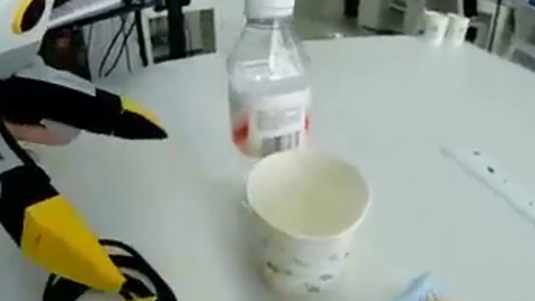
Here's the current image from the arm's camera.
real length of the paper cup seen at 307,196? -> ~9.0 cm.
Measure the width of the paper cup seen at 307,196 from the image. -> ~5.4 cm.
